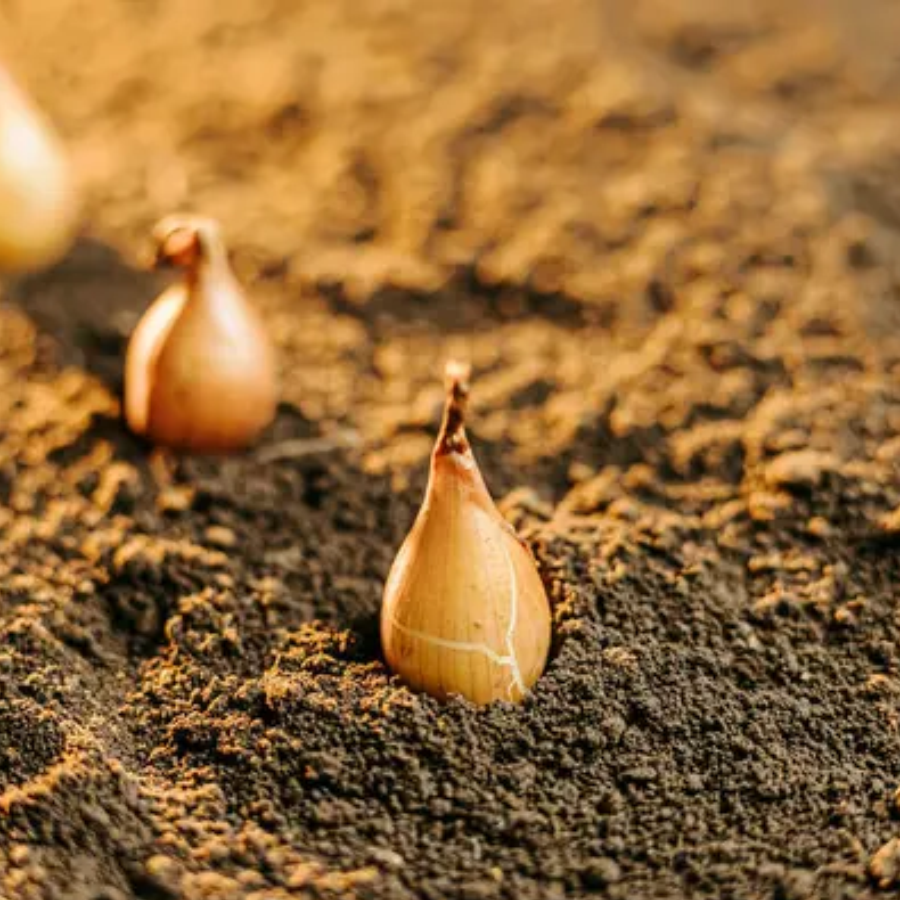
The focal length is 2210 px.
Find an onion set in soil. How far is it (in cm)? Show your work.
Pixel: (463, 582)
Endpoints: (447, 367), (477, 702)
Size in pixels = sqrt((477 - 447)^2 + (702 - 367)^2) = 336 px
True size ≈ 3.9 cm
Distance = focal length * true size / size in pixels = 2210 * 3.9 / 336 = 25.7 cm
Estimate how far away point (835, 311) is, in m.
0.330
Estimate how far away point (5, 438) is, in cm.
31.2
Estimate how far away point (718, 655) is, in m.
0.267
